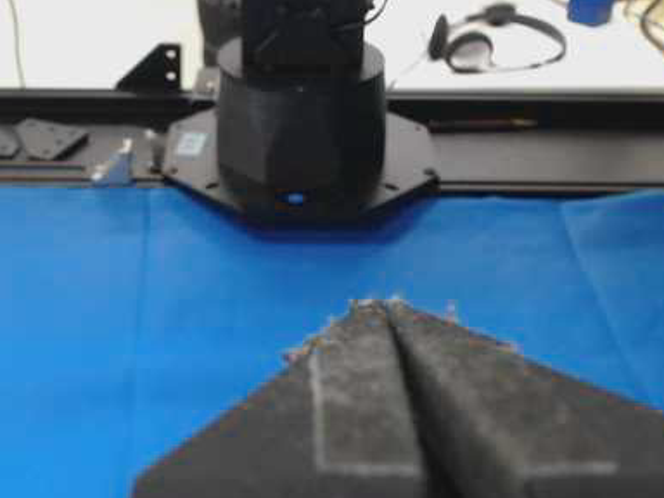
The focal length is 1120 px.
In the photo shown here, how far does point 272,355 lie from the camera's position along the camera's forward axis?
0.517 meters

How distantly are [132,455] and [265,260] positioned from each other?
164 mm

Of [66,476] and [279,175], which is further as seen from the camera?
[279,175]

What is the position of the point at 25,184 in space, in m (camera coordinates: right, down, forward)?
(-0.180, -0.038, 0.653)

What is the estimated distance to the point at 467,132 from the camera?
0.724m

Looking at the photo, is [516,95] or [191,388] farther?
[516,95]

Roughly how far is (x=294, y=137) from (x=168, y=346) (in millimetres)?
143

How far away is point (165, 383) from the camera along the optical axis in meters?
0.496

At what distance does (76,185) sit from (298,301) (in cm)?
17.5

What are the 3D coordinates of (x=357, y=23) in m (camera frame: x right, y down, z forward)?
(0.013, -0.115, 0.579)

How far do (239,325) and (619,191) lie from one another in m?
0.260

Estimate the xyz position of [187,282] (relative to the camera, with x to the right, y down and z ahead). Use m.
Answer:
(-0.073, 0.017, 0.567)

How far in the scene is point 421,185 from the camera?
633mm

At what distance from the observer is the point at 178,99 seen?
2.409 ft

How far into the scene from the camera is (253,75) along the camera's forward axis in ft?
1.957

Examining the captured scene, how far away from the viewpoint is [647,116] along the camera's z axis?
749mm

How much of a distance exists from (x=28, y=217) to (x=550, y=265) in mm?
285

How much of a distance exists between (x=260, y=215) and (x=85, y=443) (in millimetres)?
183

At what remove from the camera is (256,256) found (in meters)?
0.592

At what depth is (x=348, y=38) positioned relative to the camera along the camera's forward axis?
58.5 centimetres

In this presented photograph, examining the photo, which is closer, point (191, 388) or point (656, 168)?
point (191, 388)
